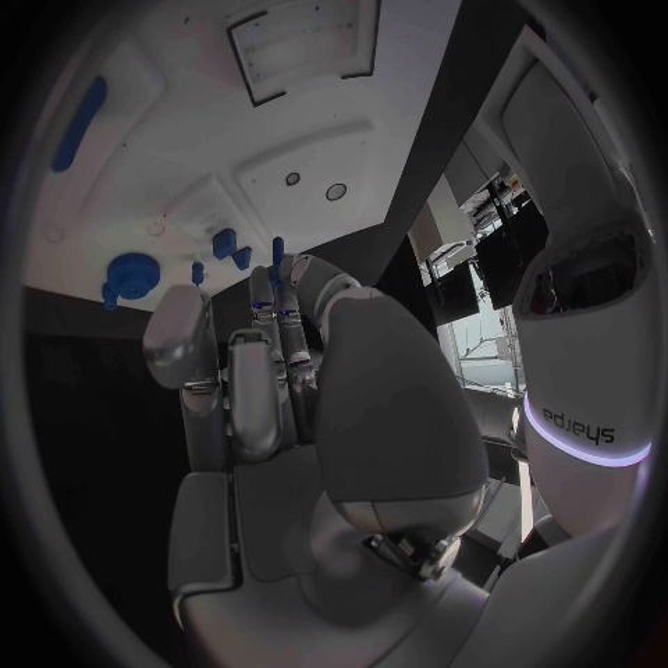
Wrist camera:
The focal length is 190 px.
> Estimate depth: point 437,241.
about 1278 millimeters
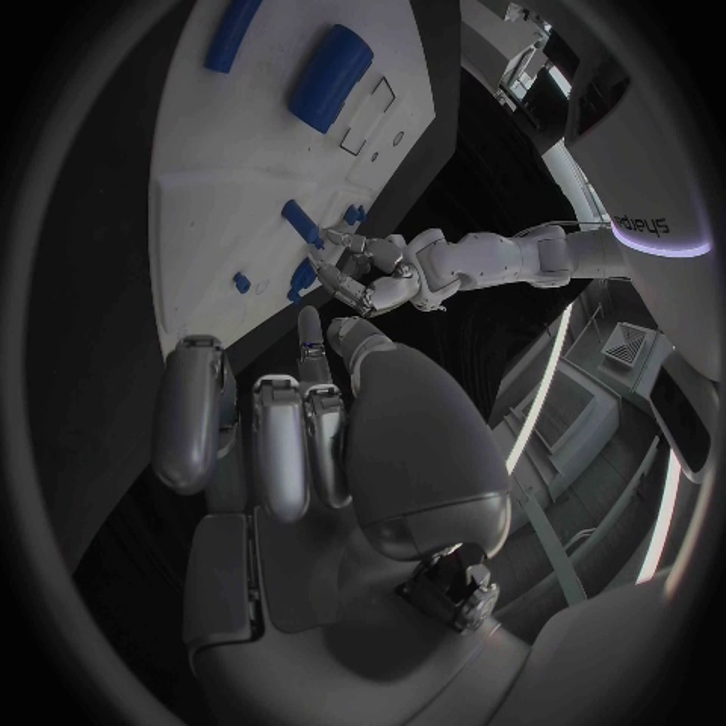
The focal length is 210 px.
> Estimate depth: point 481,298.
about 1284 millimeters
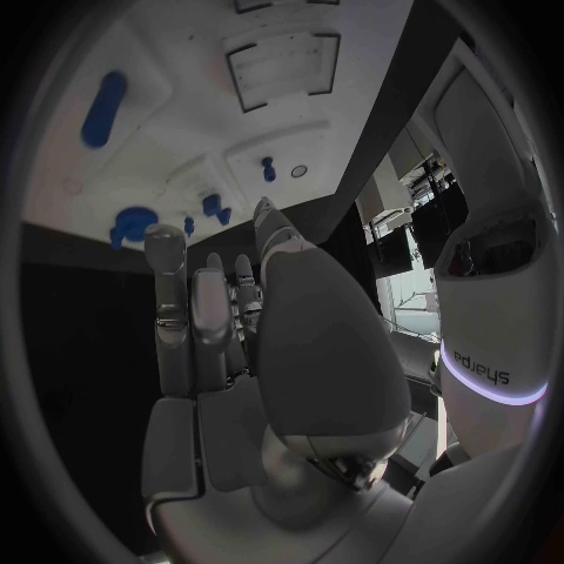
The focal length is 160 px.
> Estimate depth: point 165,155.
about 102 millimeters
